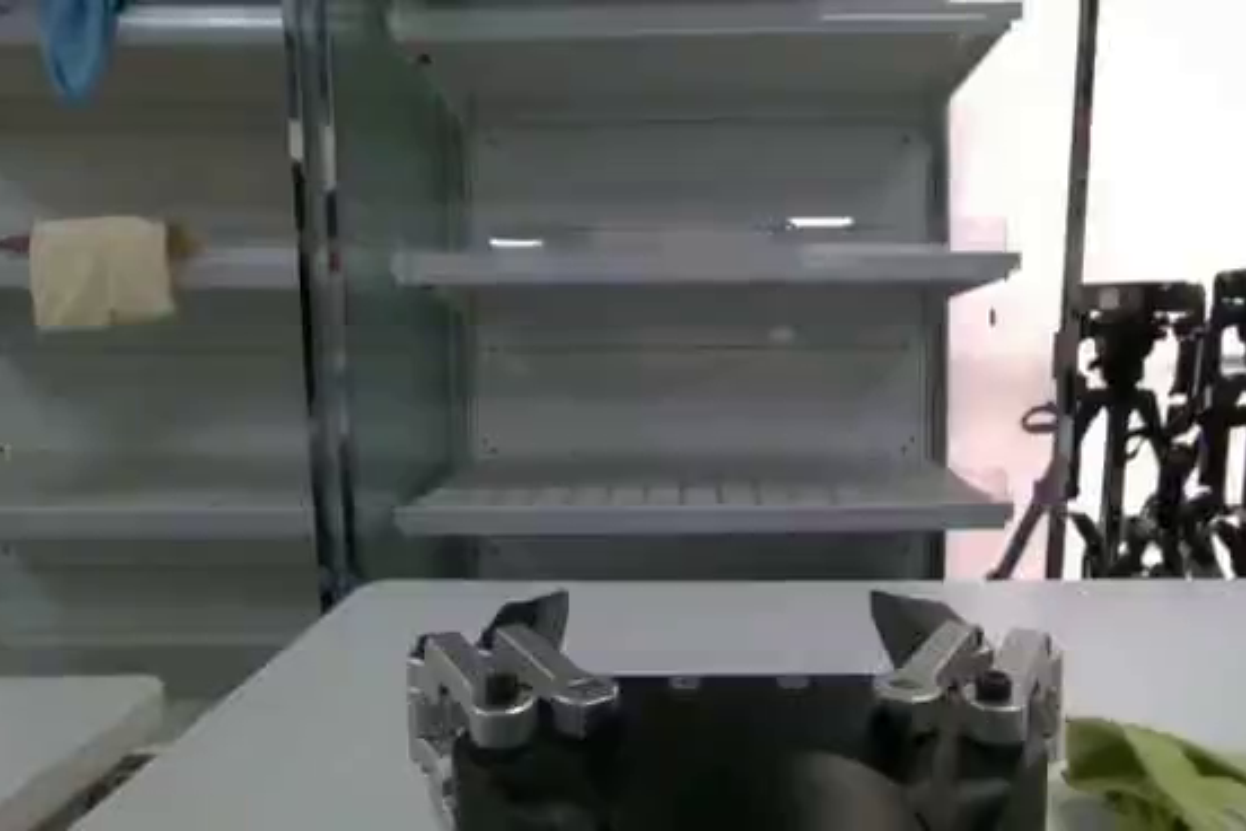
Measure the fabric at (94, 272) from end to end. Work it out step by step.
Real size ≈ 18.6 cm
Edges: (33, 277), (170, 267)
Size in the image = √((170 − 33)² + (277 − 267)²) = 137 px
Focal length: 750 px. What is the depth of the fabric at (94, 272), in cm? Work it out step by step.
Distance from the camera = focal length × real size ÷ size in the image = 750 × 18.6 ÷ 137 = 101.8 cm
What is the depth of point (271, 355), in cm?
141.9
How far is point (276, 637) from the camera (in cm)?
143.1
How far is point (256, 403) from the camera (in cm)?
142.8
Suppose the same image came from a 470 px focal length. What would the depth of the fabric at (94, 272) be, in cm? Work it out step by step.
Distance from the camera = focal length × real size ÷ size in the image = 470 × 18.6 ÷ 137 = 63.8 cm
